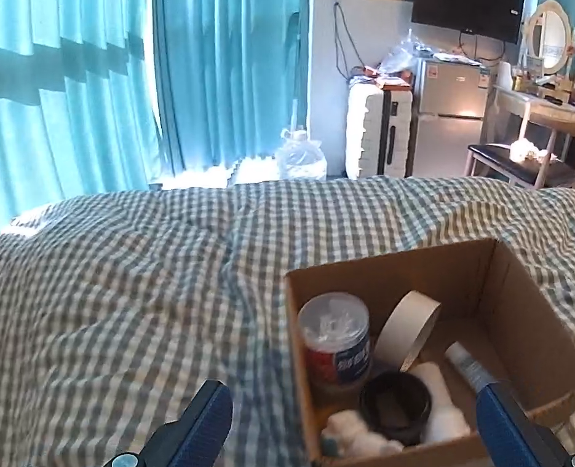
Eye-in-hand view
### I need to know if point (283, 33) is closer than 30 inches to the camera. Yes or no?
No

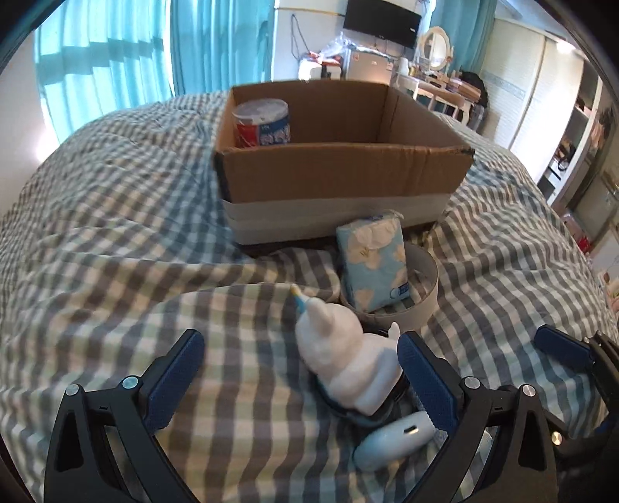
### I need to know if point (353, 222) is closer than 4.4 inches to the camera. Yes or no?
No

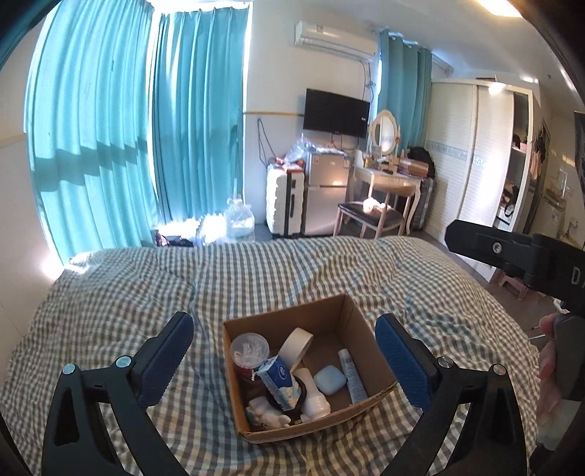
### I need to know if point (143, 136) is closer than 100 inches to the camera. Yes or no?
Yes

